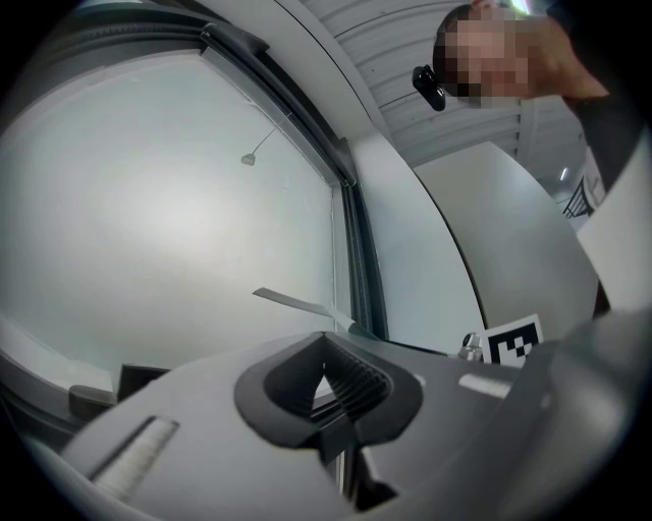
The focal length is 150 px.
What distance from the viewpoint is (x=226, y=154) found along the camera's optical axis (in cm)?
23.8

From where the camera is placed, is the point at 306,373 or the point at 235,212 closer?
the point at 306,373

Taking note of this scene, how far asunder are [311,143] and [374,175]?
360 millimetres

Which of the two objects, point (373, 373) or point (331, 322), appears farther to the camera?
point (331, 322)

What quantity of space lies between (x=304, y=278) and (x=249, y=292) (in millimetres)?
141

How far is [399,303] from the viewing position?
398mm

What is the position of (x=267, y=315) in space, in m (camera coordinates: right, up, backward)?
(-0.095, -0.089, -0.233)

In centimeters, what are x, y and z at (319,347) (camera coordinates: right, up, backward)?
(-0.5, -5.9, -9.6)

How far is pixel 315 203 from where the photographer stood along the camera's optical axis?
19.44 inches

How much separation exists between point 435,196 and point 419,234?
0.170m

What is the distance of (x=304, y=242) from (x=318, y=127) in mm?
426

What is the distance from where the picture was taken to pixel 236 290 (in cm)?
20.2

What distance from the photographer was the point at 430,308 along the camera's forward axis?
1.123 ft

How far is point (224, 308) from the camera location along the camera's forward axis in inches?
7.03

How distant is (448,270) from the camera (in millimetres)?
347

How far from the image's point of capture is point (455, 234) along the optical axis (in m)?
0.368

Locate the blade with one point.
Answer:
[296,302]
